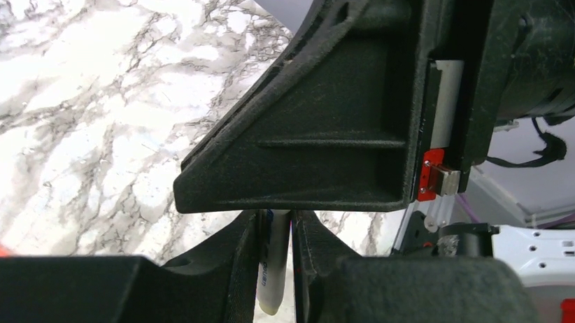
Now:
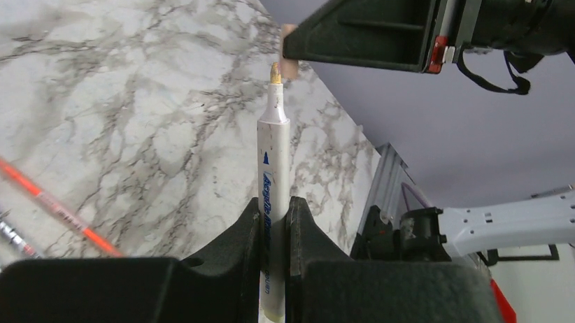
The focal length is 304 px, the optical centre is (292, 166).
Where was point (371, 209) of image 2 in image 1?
[412, 216]
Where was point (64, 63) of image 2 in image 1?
[42, 130]
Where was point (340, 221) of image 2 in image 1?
[367, 238]
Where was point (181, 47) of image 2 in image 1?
[163, 81]
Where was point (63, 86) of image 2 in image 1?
[41, 153]
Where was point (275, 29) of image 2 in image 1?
[277, 30]
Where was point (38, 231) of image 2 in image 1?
hidden
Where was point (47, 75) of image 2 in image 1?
[26, 145]
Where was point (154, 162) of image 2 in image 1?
[135, 210]
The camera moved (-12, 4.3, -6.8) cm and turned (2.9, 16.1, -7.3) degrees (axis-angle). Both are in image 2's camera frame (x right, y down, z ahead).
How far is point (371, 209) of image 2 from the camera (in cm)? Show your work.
In image 1: (412, 216)
Lens distortion: small
With the camera's turn undone = (412, 216) rotated by (-2.9, -16.1, 7.3) degrees = (314, 237)
Parallax in x = 314 - 371 = -57 px
Pixels from centre = 314 - 292 = 22 px
Depth = (focal length × move right - pixels from centre × move ahead) / parallax = (304 × (-12) - 22 × (-6.8)) / (-57) = (-3648 - (-149.6)) / (-57) = -3498.4 / (-57) = 61.4 cm
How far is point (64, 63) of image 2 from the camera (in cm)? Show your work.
In image 1: (42, 130)
Lens distortion: small
With the camera's turn undone = (42, 130) rotated by (-2.9, -16.1, 7.3) degrees = (-137, 87)
Parallax in x = -137 - 64 = -201 px
Pixels from centre = -137 - 292 = -429 px
Depth = (focal length × move right - pixels from centre × move ahead) / parallax = (304 × (-12) - (-429) × (-6.8)) / (-201) = (-3648 - 2917.2) / (-201) = -6565.2 / (-201) = 32.7 cm
